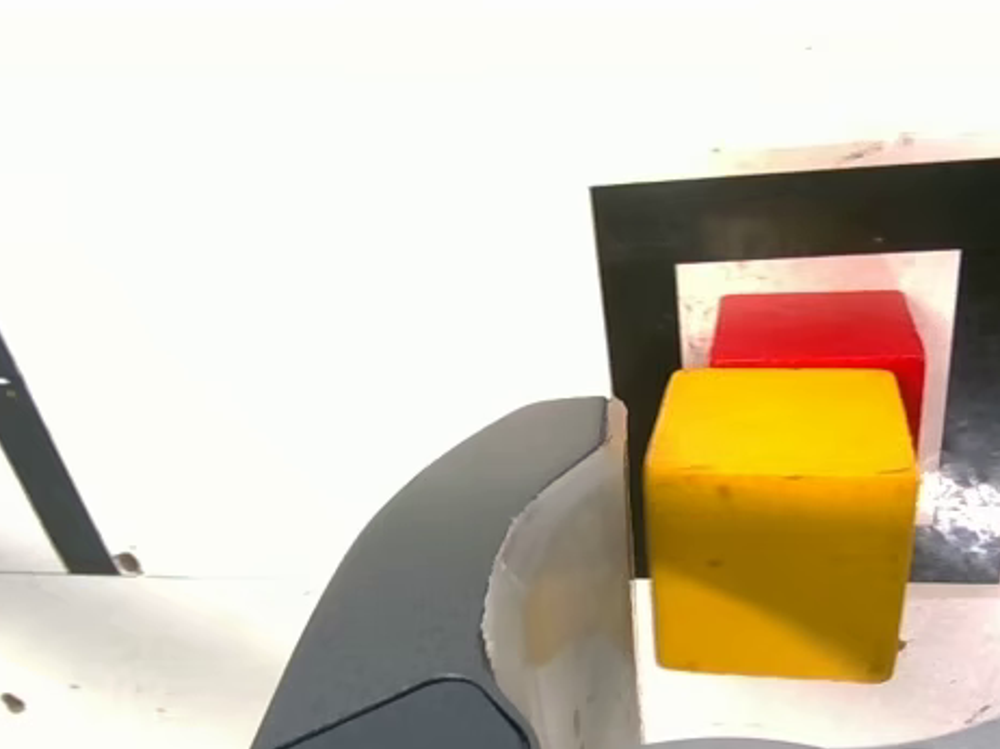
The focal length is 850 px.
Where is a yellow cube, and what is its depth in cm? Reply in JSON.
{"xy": [782, 520], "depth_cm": 12.7}
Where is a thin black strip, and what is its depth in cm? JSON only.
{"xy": [7, 386], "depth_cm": 24.2}
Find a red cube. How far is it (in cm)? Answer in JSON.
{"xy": [821, 323], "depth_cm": 17.3}
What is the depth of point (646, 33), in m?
0.170
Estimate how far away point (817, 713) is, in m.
0.255
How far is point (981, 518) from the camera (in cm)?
21.2
